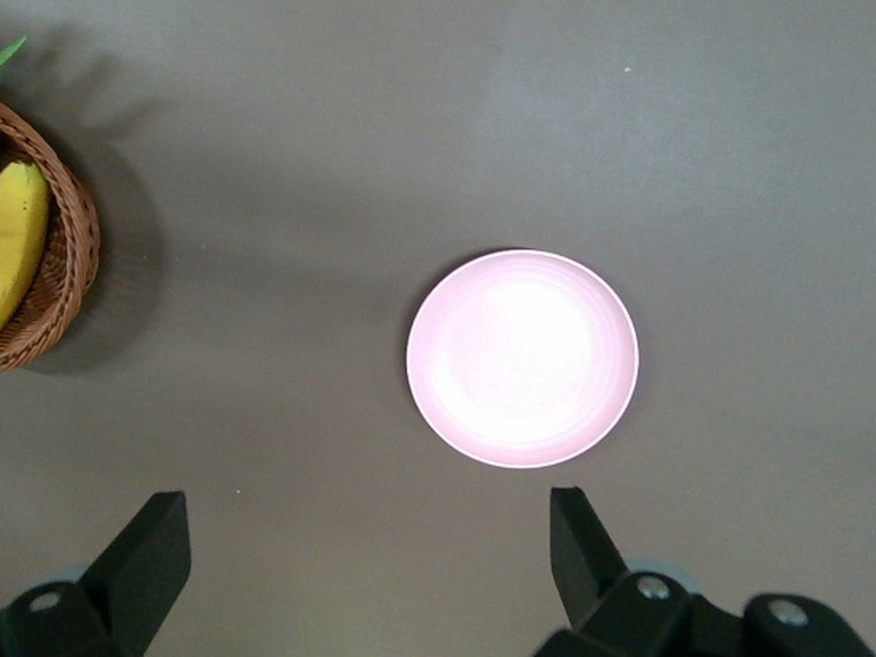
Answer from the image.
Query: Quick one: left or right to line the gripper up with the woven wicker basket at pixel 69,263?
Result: Left.
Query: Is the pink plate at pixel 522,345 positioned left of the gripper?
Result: No.
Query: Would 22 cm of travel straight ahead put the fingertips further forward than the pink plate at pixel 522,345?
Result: No.
